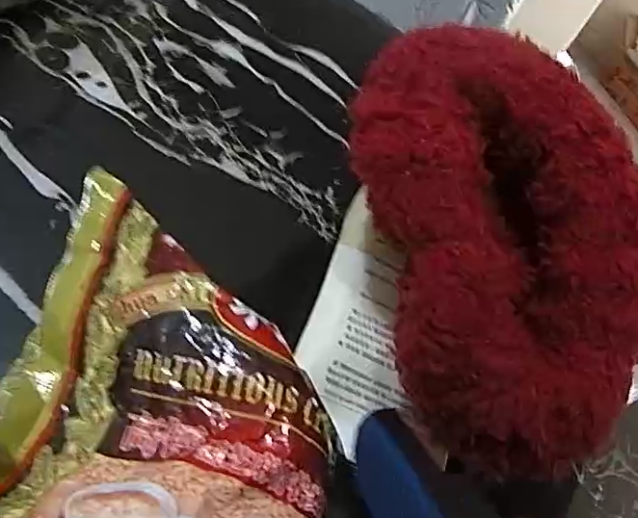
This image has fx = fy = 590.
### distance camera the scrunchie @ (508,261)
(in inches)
4.4 inches

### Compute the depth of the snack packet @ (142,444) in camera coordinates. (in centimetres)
9.3 centimetres

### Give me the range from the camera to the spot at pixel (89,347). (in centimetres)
10.3 centimetres

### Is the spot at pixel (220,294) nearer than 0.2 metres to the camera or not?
yep

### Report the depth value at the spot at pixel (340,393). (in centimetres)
14.7 centimetres

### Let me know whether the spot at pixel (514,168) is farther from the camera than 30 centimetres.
nope

